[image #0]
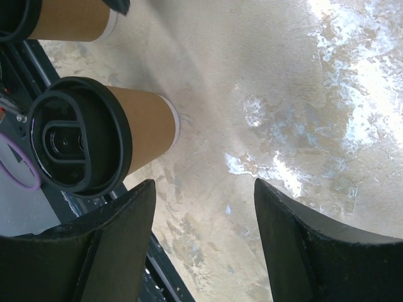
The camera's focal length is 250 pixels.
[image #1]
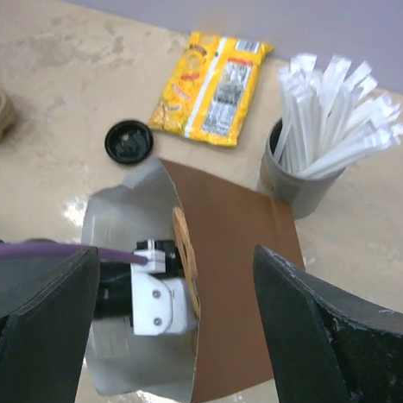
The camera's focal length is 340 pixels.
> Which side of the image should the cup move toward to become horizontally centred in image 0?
right
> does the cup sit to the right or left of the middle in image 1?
right
